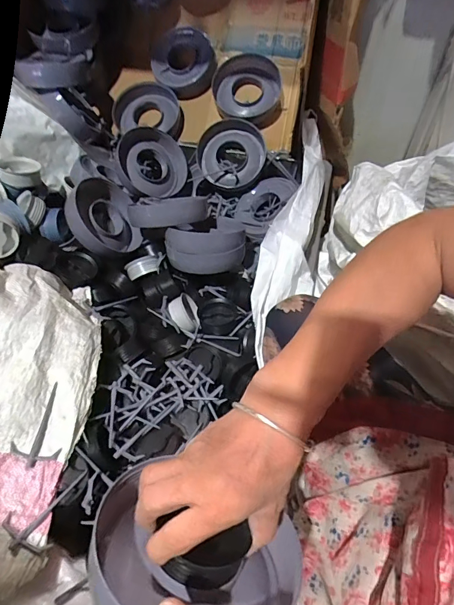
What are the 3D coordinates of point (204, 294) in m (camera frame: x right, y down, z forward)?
(-0.044, -0.016, 0.743)

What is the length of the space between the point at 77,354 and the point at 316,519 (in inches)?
15.45

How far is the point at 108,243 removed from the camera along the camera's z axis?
28.67 inches

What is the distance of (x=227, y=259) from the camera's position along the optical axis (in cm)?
70.3

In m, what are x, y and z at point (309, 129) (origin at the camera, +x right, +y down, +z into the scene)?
(0.156, -0.328, 0.723)

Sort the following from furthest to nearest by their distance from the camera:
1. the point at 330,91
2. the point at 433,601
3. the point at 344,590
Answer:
the point at 330,91
the point at 344,590
the point at 433,601

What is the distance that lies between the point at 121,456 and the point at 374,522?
1.122 ft

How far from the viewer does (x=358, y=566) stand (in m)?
0.336

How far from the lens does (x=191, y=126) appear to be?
38.57 inches

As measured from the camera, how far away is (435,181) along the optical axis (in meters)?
0.683

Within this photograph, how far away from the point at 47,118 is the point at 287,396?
2.644 ft

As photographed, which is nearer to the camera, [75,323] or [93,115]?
[75,323]

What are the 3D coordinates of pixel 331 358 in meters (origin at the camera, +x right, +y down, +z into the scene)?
(0.079, 0.042, 0.290)

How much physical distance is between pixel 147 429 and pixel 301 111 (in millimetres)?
613

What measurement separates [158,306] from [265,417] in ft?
1.649

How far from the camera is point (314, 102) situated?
812mm

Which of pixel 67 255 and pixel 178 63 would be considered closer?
pixel 67 255

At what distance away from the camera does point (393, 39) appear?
0.674 meters

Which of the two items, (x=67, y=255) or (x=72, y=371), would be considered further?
(x=67, y=255)

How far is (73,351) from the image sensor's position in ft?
1.875

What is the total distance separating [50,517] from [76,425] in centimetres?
11.1

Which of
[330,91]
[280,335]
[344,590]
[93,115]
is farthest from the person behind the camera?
[93,115]

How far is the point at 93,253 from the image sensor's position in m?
0.722
